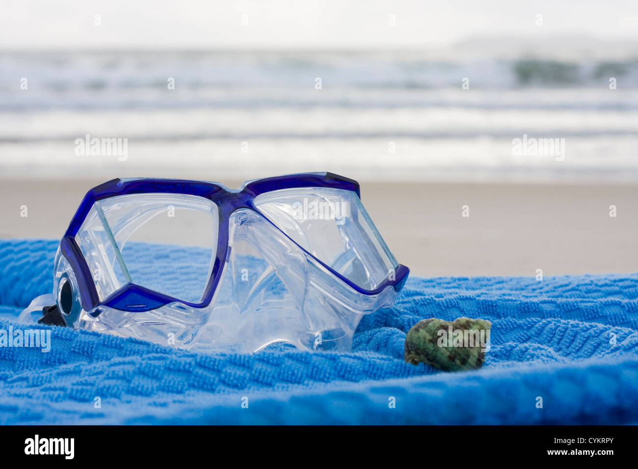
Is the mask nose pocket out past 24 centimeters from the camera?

Yep.

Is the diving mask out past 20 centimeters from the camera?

Yep.

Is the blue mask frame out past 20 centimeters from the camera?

Yep.

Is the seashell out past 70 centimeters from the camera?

Nope.

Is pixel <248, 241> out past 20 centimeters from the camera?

Yep.

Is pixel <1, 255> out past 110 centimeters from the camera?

Nope.

